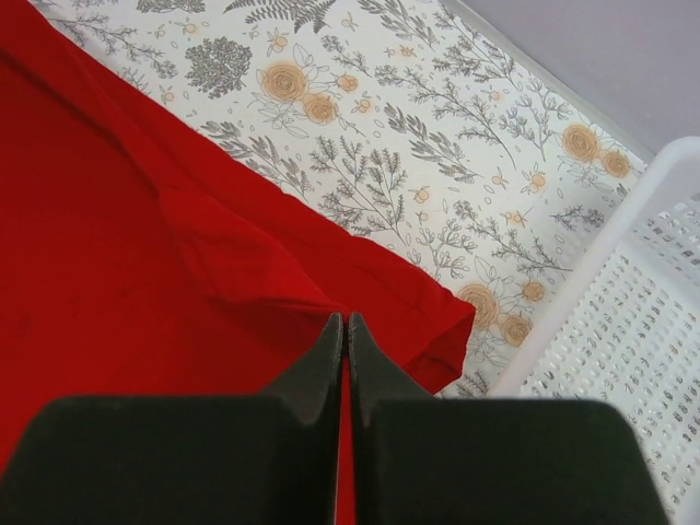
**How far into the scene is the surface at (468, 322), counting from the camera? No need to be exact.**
33 cm.

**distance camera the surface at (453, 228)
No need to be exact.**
38 cm.

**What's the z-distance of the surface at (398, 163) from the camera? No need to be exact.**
38 cm.

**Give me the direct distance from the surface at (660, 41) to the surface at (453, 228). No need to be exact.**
24 cm.

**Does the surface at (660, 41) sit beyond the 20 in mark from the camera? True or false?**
False.

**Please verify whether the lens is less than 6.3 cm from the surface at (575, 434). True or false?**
True.

